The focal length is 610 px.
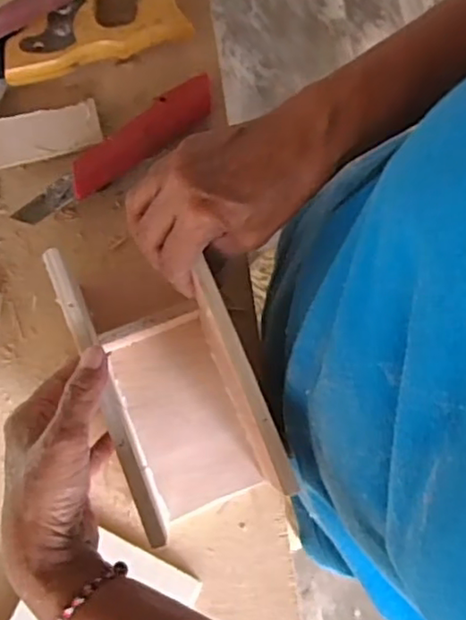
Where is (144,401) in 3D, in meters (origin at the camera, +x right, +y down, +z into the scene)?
(-0.061, 0.062, 0.407)

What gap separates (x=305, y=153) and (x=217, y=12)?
45.69 inches

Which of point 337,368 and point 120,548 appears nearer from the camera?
point 337,368

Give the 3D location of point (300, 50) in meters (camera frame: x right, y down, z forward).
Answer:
(0.140, -0.564, 1.375)

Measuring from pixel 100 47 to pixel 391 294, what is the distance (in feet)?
1.00

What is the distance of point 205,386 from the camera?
1.352 ft

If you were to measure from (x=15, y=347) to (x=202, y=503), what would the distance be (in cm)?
16.6

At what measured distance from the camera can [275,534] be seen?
405mm

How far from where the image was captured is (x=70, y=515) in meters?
0.29

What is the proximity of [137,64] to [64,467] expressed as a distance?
1.018 ft

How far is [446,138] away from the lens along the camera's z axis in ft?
0.74

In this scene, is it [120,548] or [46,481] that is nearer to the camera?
[46,481]

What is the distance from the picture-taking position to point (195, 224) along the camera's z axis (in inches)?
12.36

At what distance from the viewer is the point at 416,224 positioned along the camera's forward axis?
0.23 metres

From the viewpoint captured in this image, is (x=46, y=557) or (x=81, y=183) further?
(x=81, y=183)

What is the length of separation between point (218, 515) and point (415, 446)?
0.20m

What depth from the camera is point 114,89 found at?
17.97 inches

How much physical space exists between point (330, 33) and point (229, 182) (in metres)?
1.18

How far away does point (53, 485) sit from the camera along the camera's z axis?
0.28 meters

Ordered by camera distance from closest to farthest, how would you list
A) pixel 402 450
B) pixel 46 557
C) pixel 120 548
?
1. pixel 402 450
2. pixel 46 557
3. pixel 120 548

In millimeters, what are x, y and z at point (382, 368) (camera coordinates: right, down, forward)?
(61, 25, 267)

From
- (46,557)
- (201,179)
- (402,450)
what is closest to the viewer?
(402,450)

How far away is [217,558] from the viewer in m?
0.40
